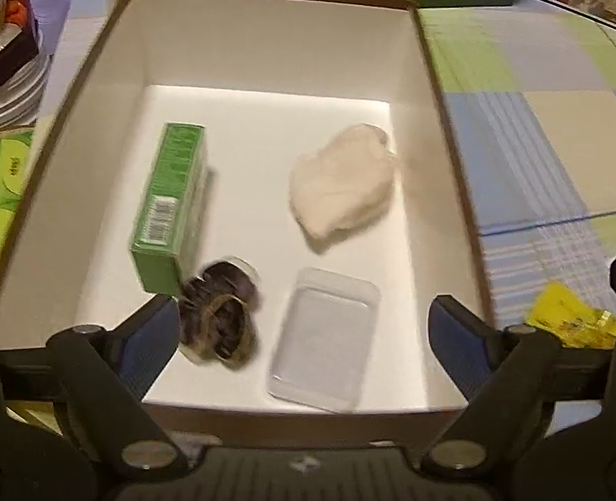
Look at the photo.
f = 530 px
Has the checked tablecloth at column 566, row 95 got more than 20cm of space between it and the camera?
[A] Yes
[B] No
[A]
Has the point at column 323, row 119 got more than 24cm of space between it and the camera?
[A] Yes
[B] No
[A]
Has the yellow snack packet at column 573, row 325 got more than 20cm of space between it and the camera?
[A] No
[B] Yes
[B]
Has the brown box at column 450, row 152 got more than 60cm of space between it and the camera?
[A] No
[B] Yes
[A]
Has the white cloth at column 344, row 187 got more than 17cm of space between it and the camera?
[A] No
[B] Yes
[B]
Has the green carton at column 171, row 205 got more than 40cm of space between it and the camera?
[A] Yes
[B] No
[B]
